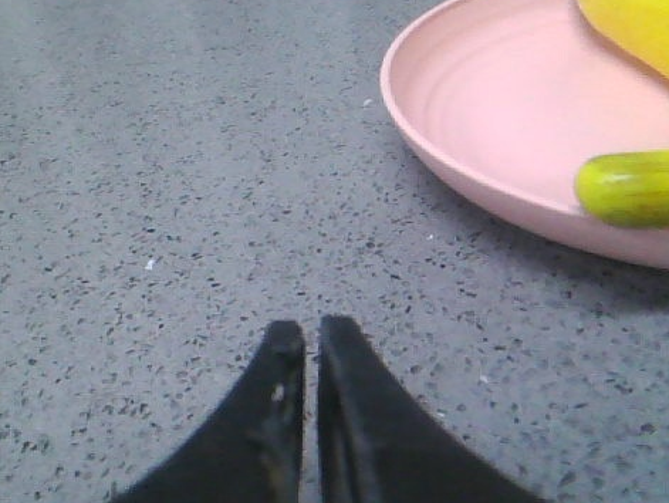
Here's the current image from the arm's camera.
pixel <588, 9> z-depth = 11.0 inches
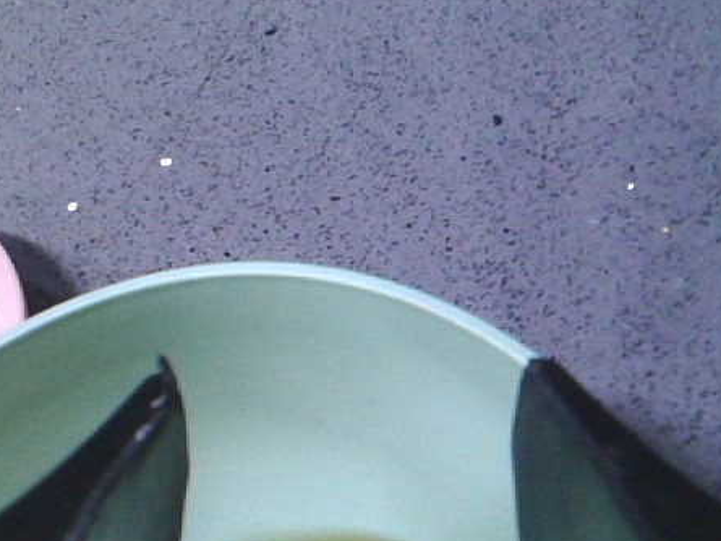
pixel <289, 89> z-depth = 13.6 inches
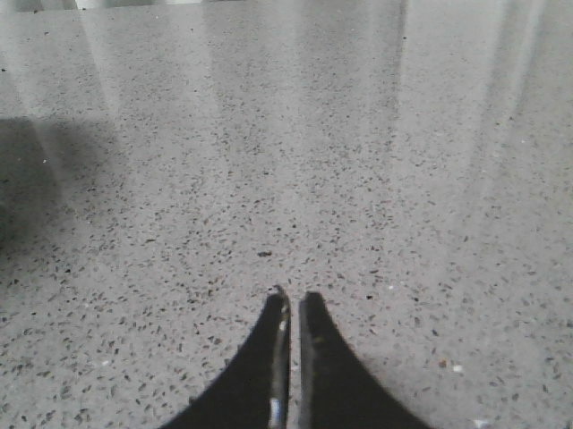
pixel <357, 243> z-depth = 7.7 inches
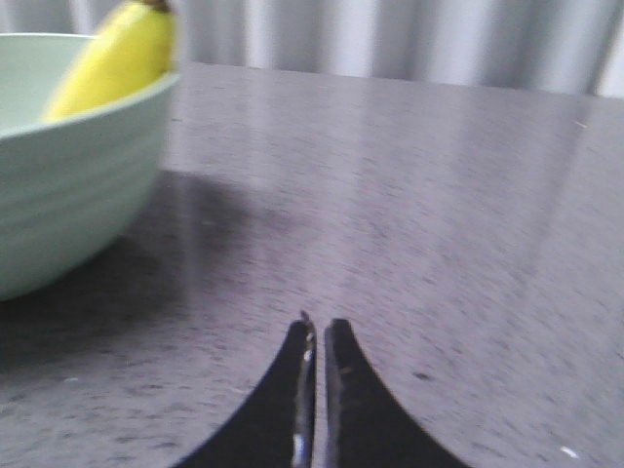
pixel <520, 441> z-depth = 6.6 inches
